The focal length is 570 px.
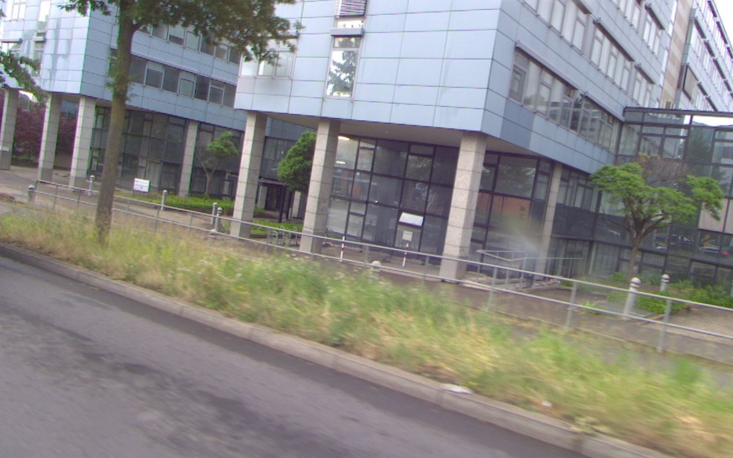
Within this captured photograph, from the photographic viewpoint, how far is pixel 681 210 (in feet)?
65.0

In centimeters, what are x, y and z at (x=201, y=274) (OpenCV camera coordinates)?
(-222, 59, 810)

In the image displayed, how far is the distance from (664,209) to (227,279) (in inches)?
713

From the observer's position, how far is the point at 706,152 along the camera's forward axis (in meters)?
27.7

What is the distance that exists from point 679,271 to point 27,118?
59.0m

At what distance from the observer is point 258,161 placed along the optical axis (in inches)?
1124

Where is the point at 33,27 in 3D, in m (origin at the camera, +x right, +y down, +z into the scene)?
(-23.76, -13.98, 43.91)

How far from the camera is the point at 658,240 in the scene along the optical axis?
29120mm

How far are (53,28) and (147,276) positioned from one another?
40.7 meters

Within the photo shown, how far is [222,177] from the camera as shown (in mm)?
48350

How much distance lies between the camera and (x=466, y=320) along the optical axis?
287 inches

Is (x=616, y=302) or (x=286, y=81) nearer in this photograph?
(x=616, y=302)

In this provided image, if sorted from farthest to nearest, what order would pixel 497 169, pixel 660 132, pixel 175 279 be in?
1. pixel 660 132
2. pixel 497 169
3. pixel 175 279

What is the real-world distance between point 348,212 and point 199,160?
16.4 meters

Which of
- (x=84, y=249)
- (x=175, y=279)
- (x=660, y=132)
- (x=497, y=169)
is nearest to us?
(x=175, y=279)

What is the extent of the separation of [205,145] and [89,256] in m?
35.1

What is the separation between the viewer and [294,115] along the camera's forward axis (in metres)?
26.1

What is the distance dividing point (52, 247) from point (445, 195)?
19.9m

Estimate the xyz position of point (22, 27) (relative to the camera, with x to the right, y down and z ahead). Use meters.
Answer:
(-25.14, -14.33, 45.11)

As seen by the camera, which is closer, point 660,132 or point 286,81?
point 286,81

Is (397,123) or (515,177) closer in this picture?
(397,123)

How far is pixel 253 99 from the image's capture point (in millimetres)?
27354

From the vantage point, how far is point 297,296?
767 centimetres
